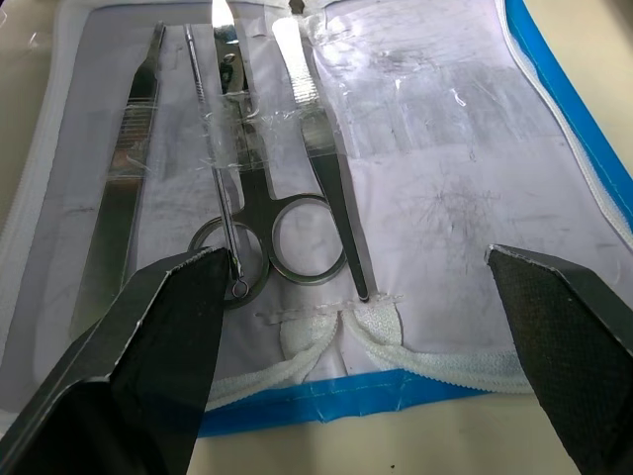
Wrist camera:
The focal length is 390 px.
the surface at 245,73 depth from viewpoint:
0.134 m
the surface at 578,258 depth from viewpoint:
0.102 m
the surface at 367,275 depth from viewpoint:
0.105 m
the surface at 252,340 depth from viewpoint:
0.098 m
